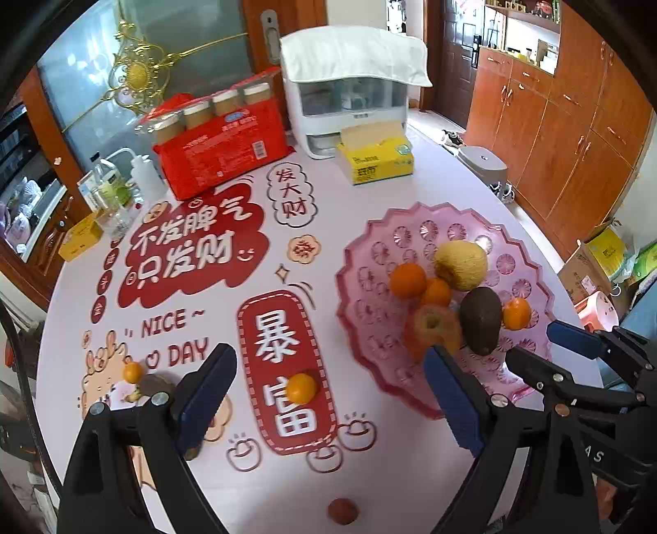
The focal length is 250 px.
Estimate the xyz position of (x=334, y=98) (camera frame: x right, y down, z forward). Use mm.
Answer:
(15, -355, 406)

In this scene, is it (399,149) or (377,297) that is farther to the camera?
(399,149)

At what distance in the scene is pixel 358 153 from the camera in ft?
1.423

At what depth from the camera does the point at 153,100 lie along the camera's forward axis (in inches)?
16.08

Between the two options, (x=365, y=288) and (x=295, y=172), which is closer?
(x=365, y=288)

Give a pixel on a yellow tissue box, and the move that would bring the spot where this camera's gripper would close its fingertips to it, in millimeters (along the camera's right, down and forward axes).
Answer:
(376, 158), offset (92, -257, 296)

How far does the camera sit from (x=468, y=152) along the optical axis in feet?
3.664

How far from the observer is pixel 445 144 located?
189.1cm

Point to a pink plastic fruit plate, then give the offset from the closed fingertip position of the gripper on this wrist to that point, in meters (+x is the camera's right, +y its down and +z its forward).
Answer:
(370,255), offset (0.053, -0.063, 0.172)

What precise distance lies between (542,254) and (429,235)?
25.8 centimetres

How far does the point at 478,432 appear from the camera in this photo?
0.059m

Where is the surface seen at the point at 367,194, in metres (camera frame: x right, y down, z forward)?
(0.075, -0.155, 0.445)

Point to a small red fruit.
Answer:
(343,510)

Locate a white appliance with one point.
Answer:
(349, 99)

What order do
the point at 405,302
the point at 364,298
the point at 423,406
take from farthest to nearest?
the point at 405,302 → the point at 364,298 → the point at 423,406

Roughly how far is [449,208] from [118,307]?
0.580 metres

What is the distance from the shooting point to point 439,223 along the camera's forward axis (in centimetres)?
32.5

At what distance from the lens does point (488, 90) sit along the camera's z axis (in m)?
1.211

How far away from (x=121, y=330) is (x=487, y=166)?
1.543 metres

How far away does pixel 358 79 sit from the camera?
383mm

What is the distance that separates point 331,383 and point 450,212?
0.276 m
